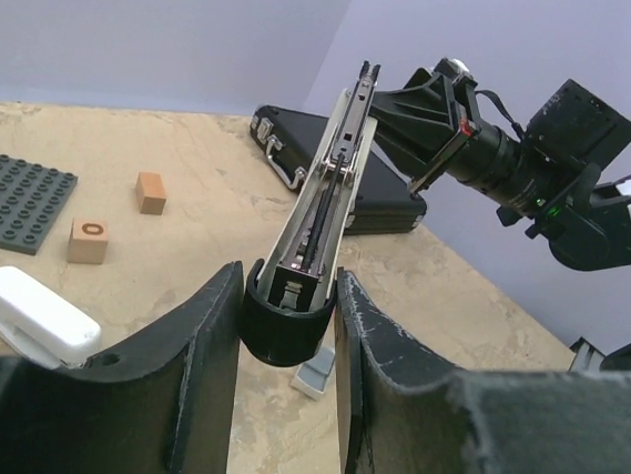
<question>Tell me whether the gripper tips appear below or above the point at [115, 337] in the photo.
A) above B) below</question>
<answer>A) above</answer>
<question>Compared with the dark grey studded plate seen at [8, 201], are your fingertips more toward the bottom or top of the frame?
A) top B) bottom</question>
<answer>B) bottom</answer>
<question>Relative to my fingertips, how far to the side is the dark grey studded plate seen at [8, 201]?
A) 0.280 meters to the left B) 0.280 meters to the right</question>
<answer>A) 0.280 meters to the left</answer>
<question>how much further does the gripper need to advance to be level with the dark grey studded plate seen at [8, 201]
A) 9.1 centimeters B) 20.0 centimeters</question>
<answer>B) 20.0 centimeters</answer>
